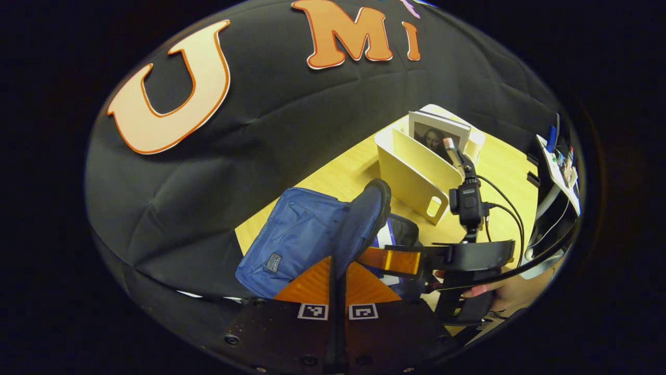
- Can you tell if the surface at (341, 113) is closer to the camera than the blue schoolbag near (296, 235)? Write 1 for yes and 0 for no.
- 0
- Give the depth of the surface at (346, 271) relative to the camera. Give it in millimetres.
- 114 mm
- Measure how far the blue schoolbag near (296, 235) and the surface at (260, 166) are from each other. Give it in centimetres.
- 22.9 cm
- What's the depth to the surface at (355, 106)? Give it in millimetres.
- 495 mm
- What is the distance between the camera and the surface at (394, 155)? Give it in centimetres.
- 36.5 cm
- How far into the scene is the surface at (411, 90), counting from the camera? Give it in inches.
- 23.9 in
